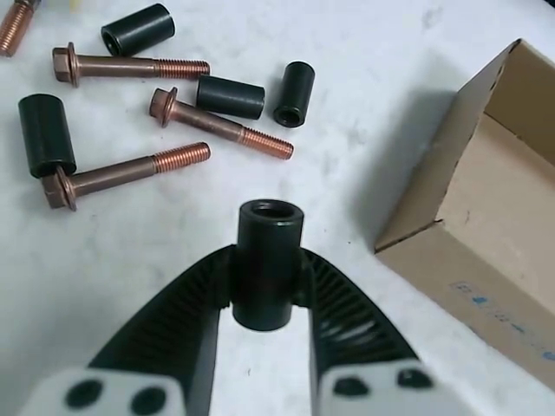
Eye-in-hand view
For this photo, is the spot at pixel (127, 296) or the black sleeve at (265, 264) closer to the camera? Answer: The black sleeve at (265, 264) sits closer.
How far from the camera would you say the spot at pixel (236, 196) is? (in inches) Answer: I'd estimate 7.6 in.
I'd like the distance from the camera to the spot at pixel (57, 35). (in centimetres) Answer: It's about 19.9 cm away.
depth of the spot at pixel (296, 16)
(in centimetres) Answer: About 25.2 cm.
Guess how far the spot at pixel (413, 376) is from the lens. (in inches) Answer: About 3.1 in from the camera.
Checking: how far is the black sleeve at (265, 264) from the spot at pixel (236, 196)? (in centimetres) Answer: ~8.3 cm
